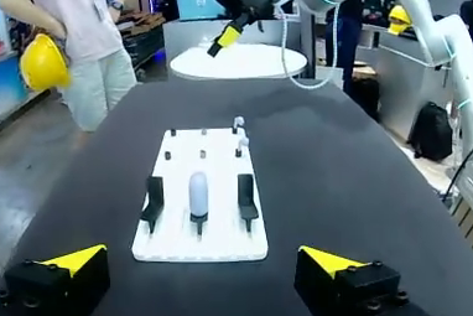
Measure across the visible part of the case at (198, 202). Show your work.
Real span ~ 5.9 cm
Edges: (198, 171), (198, 222)
Span in pixels = 222 - 171 = 51 px
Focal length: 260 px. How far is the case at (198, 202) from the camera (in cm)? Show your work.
Distance from the camera = focal length * real span / span in pixels = 260 * 5.9 / 51 = 30.1 cm
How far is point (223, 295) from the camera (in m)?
0.23
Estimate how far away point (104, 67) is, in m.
1.04
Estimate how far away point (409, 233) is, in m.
0.25
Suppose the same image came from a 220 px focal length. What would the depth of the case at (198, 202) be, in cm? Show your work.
Distance from the camera = focal length * real span / span in pixels = 220 * 5.9 / 51 = 25.5 cm
